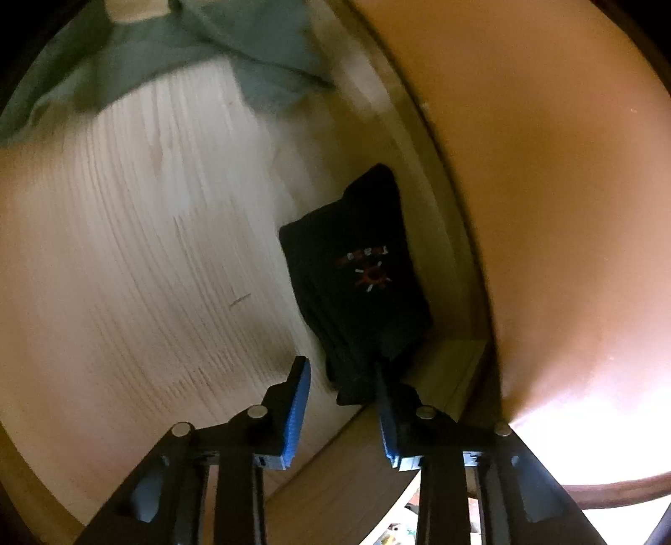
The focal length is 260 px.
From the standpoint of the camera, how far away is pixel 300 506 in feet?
0.35

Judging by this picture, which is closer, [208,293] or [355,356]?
[208,293]

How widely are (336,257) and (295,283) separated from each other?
0.084 feet

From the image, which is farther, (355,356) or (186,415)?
(355,356)

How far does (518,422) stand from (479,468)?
0.95 inches

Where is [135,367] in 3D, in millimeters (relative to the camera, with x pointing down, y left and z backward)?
(30, 84, -78)

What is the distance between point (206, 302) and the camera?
10.3 centimetres

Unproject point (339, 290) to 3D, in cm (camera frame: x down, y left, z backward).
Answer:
(-0.2, 0.1, -13.4)

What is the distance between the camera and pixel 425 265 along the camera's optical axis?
167 mm

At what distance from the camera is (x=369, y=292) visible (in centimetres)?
14.1

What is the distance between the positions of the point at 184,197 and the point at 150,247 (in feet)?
0.09

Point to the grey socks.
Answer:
(176, 50)

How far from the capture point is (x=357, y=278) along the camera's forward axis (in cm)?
13.9

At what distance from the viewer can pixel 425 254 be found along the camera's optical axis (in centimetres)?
16.5

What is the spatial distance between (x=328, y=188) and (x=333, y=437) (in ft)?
0.52

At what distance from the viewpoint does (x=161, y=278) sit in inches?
3.51

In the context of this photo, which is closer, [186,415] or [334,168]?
[186,415]

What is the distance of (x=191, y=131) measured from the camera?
0.10 m
